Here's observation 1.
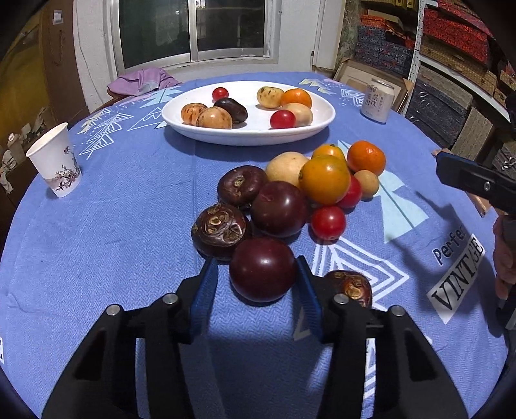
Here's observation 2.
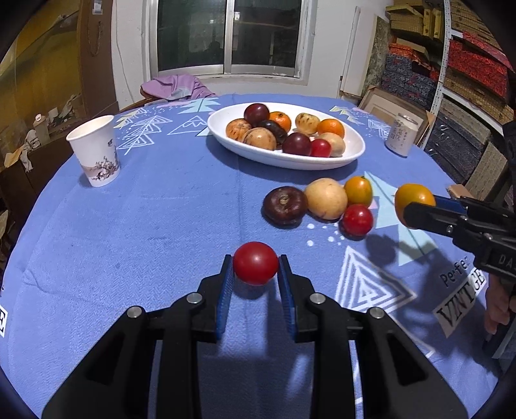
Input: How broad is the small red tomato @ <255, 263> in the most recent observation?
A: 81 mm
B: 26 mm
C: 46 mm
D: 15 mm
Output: B: 26 mm
